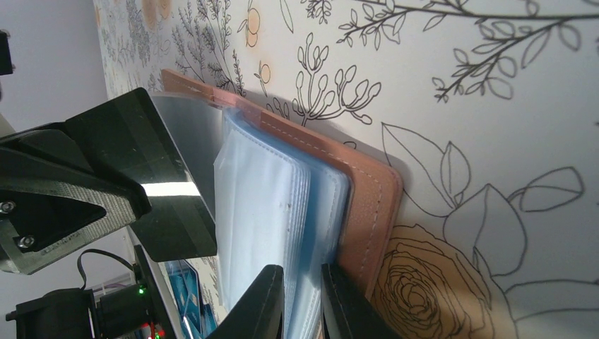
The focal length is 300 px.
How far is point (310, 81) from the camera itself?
9.4cm

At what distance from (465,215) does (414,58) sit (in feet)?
0.114

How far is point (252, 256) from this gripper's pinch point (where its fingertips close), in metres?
0.030

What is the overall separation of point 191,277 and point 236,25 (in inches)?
8.27

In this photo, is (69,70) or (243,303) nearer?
(243,303)

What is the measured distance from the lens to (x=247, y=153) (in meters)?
0.107

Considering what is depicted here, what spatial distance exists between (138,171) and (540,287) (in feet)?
0.501

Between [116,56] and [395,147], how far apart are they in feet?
1.420

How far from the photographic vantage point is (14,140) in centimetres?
15.9

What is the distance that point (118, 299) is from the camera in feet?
1.361

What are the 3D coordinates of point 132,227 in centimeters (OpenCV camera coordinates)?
(-8.8, 2.9, 15.7)

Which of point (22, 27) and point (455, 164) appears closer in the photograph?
point (455, 164)

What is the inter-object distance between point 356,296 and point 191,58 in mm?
158

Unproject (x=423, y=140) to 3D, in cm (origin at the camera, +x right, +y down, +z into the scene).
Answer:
(2.7, -0.7, 6.7)

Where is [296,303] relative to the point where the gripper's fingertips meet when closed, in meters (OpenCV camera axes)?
(-0.003, 0.011, 0.008)

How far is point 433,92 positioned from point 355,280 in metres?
0.055

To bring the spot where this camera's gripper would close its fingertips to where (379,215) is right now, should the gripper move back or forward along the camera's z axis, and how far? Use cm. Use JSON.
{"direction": "back", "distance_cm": 1.7}

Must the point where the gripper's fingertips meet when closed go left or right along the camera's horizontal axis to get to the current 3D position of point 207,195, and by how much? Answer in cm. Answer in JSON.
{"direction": "left", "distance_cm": 4.8}

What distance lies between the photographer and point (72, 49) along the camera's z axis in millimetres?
500

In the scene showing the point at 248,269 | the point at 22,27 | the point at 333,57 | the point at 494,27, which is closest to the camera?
the point at 494,27

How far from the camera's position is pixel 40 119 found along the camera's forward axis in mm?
517

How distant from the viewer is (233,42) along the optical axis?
0.129m

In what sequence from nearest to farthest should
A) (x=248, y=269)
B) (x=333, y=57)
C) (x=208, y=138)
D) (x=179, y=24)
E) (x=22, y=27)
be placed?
1. (x=333, y=57)
2. (x=248, y=269)
3. (x=208, y=138)
4. (x=179, y=24)
5. (x=22, y=27)

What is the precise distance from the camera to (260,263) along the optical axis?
113 millimetres

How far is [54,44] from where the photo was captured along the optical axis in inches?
19.06

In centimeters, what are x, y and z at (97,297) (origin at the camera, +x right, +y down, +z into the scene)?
(-29.2, 18.0, 43.1)

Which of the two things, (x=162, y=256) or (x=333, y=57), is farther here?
(x=162, y=256)
